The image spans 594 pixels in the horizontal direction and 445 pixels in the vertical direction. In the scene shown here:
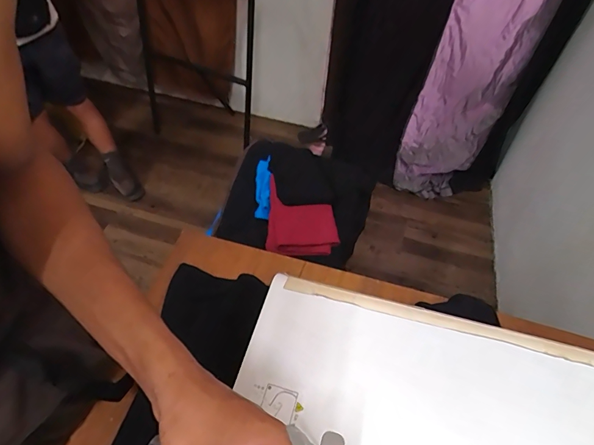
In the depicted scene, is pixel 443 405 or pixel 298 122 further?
pixel 298 122

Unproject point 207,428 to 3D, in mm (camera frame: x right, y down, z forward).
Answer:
(-62, 142, 273)

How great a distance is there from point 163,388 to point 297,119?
2012 millimetres

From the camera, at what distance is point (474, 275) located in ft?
5.617

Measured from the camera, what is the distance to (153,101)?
2091 millimetres

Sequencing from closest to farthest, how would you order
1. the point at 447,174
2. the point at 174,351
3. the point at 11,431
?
the point at 174,351 → the point at 11,431 → the point at 447,174

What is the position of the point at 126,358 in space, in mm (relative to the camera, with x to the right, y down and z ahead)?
(-131, 104, 305)

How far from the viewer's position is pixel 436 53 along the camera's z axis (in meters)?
1.676

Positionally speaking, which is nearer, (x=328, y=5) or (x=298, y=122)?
(x=328, y=5)

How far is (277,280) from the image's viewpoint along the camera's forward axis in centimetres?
53.8

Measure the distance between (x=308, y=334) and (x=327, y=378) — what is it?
0.058m

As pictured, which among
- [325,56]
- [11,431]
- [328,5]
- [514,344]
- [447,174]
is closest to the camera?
[11,431]

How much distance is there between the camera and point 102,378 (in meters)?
0.477

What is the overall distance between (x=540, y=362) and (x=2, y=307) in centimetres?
57.1

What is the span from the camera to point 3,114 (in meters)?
0.287

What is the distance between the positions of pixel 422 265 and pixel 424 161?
0.558 m

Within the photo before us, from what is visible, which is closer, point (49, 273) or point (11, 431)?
point (49, 273)

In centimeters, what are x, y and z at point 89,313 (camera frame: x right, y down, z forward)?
(-16.6, 7.3, 31.7)

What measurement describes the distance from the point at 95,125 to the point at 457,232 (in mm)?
1661

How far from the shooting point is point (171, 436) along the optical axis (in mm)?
268

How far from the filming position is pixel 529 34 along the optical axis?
1.655 metres

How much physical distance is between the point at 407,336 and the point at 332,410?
13.3 centimetres

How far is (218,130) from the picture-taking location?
2.050 metres
